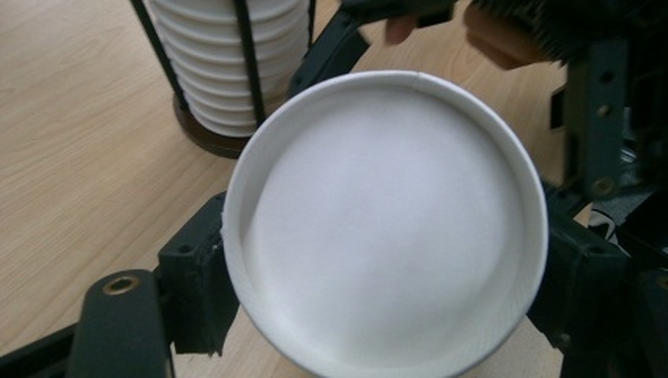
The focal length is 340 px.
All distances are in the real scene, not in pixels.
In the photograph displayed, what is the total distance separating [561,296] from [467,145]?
0.124ft

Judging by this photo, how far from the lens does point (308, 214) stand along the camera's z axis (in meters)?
0.07

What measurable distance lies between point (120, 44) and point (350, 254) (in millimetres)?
317

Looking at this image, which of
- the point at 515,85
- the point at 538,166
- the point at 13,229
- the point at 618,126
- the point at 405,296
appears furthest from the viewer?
the point at 515,85

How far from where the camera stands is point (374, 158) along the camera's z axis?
0.232 ft

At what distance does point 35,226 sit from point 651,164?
0.30 m

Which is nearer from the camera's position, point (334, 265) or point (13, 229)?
point (334, 265)

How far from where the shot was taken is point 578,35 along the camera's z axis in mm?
104

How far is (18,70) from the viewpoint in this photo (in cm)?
26.4

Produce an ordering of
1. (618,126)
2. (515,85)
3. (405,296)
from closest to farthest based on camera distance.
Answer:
(405,296) < (618,126) < (515,85)

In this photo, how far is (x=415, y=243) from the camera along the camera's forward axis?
2.80 inches

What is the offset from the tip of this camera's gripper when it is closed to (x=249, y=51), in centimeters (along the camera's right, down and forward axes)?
(-5.3, -7.8, 6.0)

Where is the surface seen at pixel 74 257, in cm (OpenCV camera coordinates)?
(-15.0, 3.9, 19.6)

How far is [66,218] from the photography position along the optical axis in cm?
20.7

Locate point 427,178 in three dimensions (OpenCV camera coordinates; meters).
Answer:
(0.019, -0.002, 0.070)

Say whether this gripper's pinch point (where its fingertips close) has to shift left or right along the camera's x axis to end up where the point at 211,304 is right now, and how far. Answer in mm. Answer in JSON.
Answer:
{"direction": "left", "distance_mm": 36}

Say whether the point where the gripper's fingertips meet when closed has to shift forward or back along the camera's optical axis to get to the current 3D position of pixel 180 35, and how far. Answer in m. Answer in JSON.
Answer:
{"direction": "forward", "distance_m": 0.064}

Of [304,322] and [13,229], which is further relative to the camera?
[13,229]

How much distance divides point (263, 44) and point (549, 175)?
0.749 feet

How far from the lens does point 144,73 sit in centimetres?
27.5

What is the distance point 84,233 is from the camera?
20.3cm

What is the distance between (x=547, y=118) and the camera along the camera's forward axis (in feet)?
0.97

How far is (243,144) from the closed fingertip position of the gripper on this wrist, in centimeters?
14.7

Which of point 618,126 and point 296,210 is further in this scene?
point 618,126

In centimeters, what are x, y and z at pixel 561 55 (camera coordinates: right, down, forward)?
(7.1, -4.2, 10.7)

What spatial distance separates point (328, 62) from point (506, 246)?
0.286 feet
